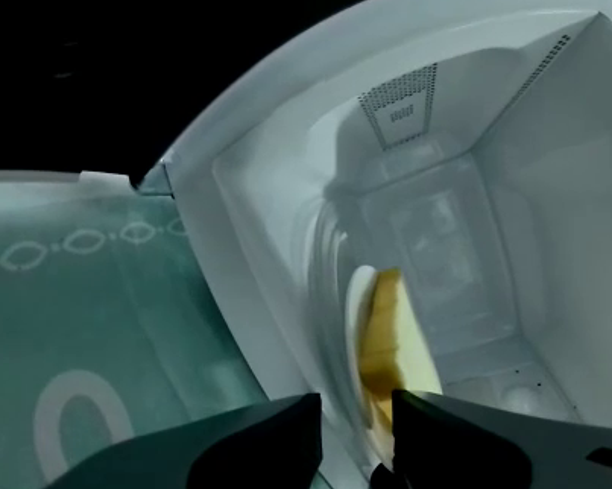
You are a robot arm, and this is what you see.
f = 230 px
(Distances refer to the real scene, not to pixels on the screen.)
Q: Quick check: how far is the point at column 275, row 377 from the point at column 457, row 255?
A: about 296 millimeters
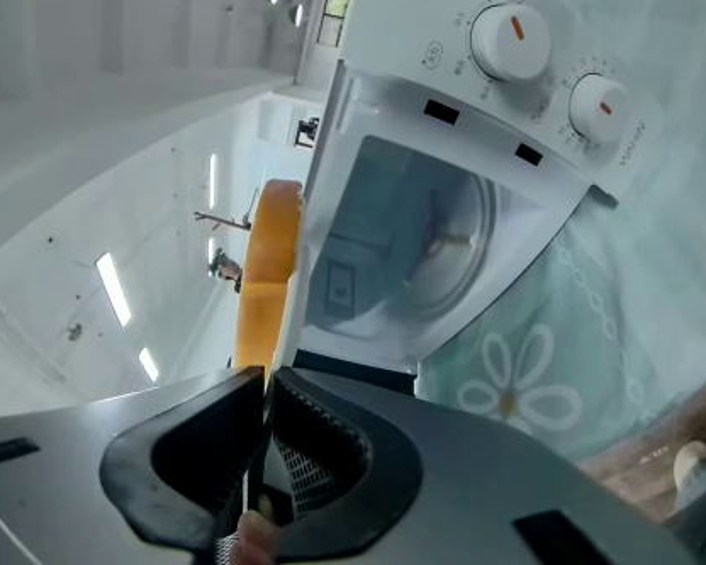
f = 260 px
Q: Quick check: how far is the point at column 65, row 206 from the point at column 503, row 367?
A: about 3419 millimeters
